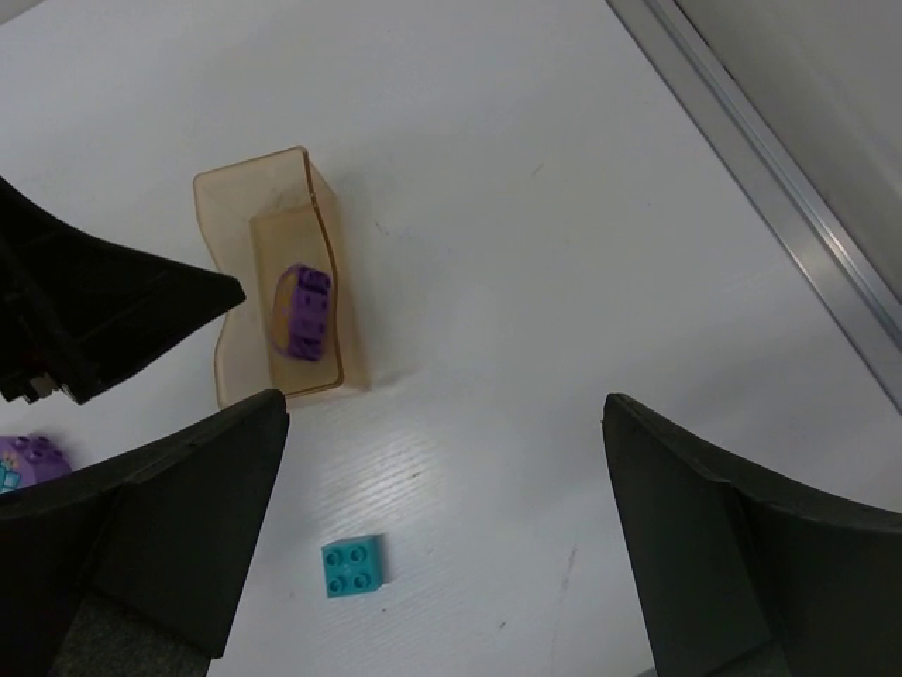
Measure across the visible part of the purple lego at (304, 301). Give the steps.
True size ≈ 6.1 cm
Opposite edges: (300, 358), (307, 267)
Size in pixels = √((307 − 300)² + (358 − 267)²) = 91 px
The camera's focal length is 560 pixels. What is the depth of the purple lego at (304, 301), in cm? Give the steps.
Distance from the camera = focal length × true size / size in pixels = 560 × 6.1 / 91 = 37.5 cm
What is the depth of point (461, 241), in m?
0.397
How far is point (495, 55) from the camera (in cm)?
42.2
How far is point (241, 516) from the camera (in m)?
0.121
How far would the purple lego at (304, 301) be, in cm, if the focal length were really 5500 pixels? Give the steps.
Distance from the camera = focal length × true size / size in pixels = 5500 × 6.1 / 91 = 368.7 cm
